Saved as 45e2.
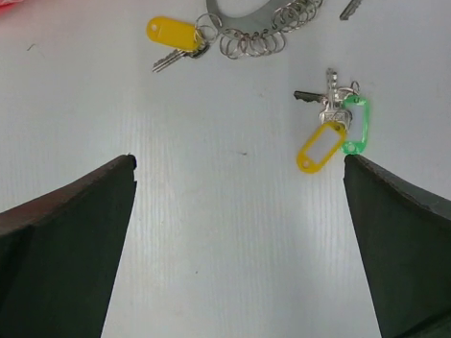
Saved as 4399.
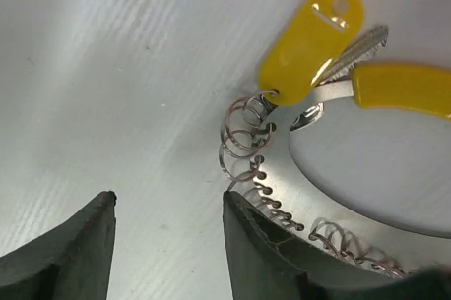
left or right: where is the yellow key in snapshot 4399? right
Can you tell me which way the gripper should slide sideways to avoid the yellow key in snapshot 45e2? left
